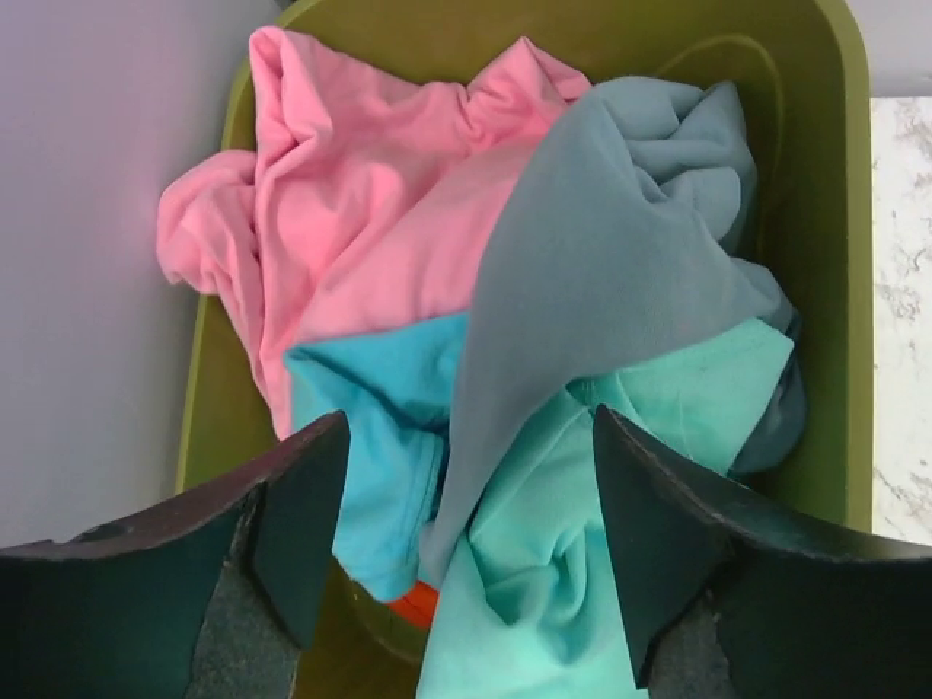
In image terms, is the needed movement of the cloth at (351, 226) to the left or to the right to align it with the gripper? right
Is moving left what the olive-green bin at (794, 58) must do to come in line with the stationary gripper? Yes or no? yes
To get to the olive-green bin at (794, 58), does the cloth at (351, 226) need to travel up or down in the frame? up
